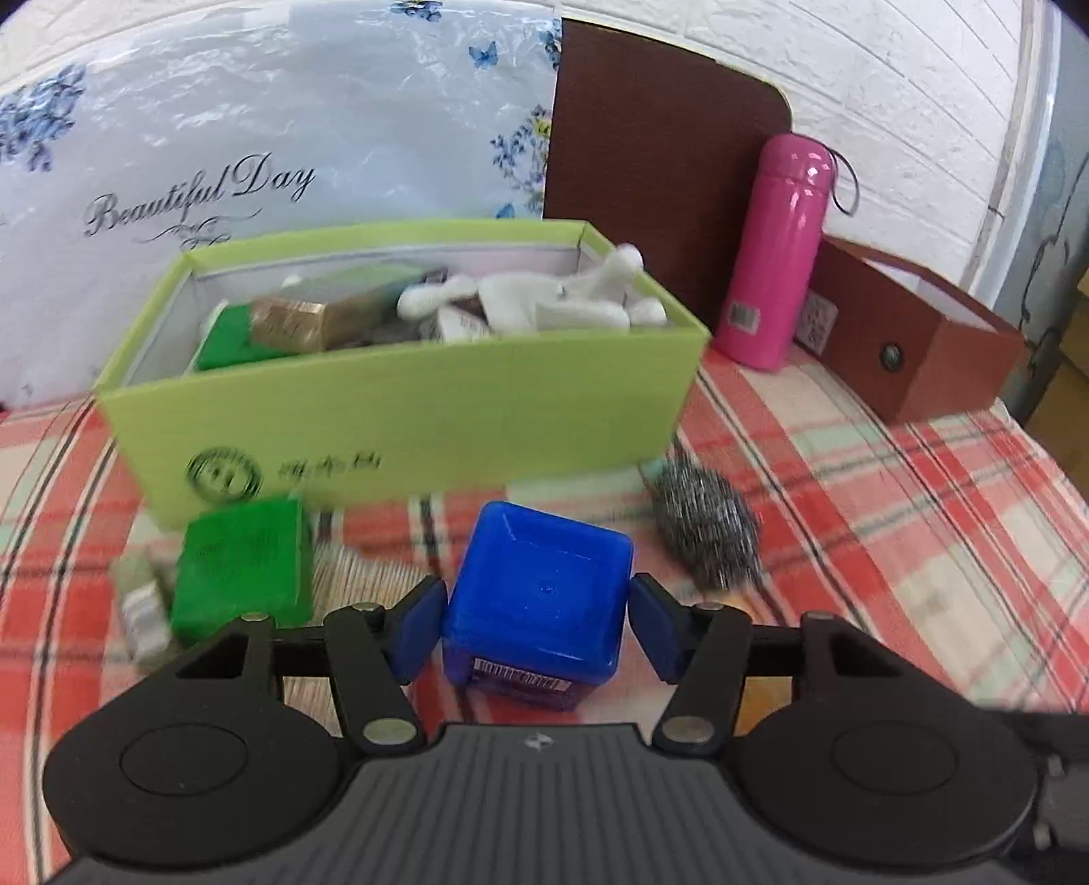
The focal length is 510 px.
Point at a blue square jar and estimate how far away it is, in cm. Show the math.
Pixel: (535, 616)
Edge pixels: (454, 587), (622, 626)
Size in pixels = √((622 − 454)² + (626 − 587)²) = 172 px
True size ≈ 4.7 cm
Depth = focal length × true size ÷ size in pixels = 510 × 4.7 ÷ 172 = 13.9 cm
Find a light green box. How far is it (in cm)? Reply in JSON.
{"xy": [338, 428], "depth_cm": 19.9}
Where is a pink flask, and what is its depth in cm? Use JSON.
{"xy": [795, 176], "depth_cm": 29.9}
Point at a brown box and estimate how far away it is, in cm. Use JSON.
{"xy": [920, 355], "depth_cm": 30.9}
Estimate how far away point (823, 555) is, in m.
0.253
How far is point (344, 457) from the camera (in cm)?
21.0
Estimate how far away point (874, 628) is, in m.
0.219
